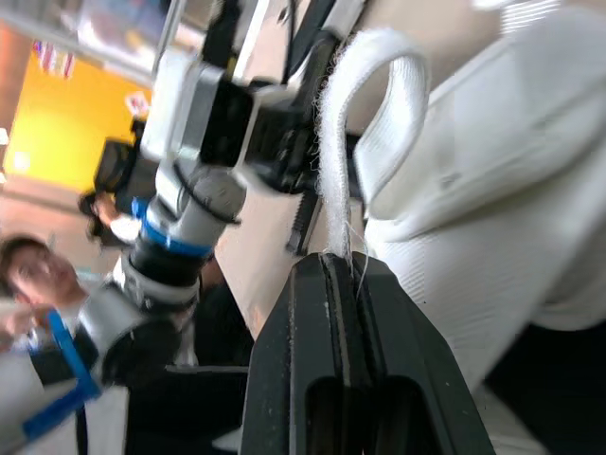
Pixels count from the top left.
Can you tell how far the spot at column 260, row 288 is from the camera? Roughly is fine.

38 cm

From this vantage point, how far off is the spot at column 498, row 295? Roughly is fine.

11 cm

Depth reading at the spot at column 343, row 98? Roughly is fine.

9 cm

Seen from the camera, which is farther off, the spot at column 173, row 140 or the spot at column 386, row 332?

the spot at column 173, row 140

What is the direct line distance between the spot at column 173, row 140 and the spot at column 343, row 98? Roughly is fine.

10 cm

Pick the nearer of the spot at column 194, row 63 and the spot at column 132, row 337.

the spot at column 194, row 63

